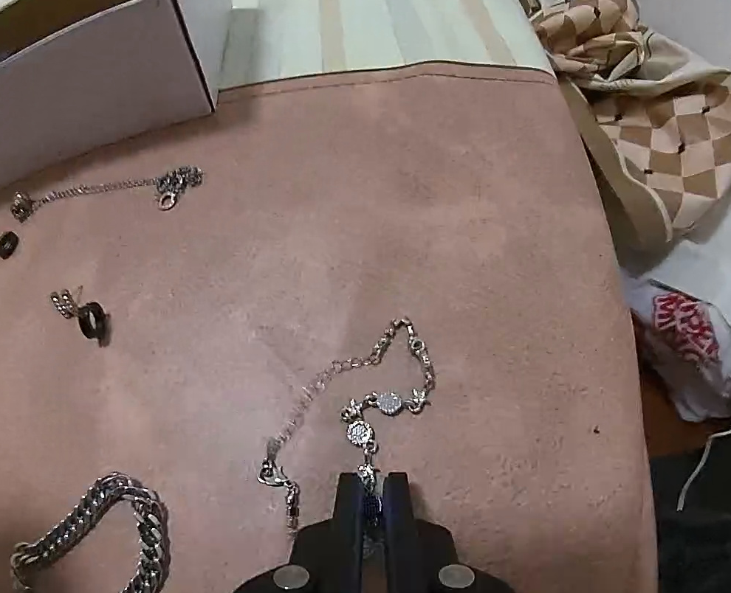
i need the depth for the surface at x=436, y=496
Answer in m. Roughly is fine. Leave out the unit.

0.12

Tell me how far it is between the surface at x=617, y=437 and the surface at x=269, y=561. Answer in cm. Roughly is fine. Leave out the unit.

12

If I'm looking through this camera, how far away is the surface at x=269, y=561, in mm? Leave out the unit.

113

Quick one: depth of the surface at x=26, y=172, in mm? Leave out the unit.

186

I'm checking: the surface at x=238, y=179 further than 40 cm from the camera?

No

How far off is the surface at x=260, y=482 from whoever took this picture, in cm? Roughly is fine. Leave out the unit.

12

